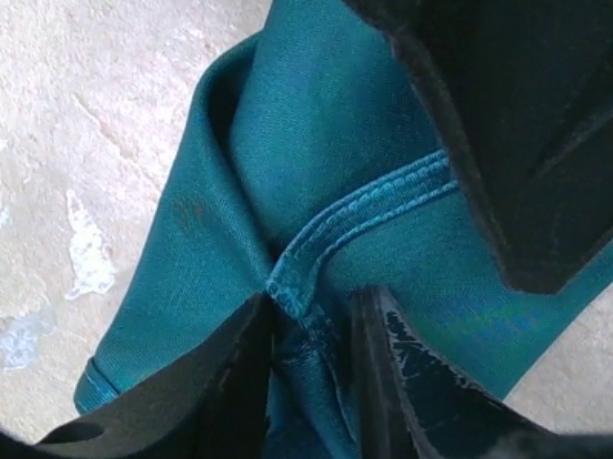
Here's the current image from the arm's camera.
excess range of point [25, 407] relative to point [209, 275] - 4.8 cm
excess range of point [246, 11] relative to point [477, 208] - 5.8 cm
nearer to lens (the hem seen at [314, 330] / point [412, 74]) - point [412, 74]
range to point [231, 151] - 15.5 cm
point [427, 197] distance to camera - 14.1 cm
line length the hem seen at [314, 330] to point [477, 208] - 5.3 cm
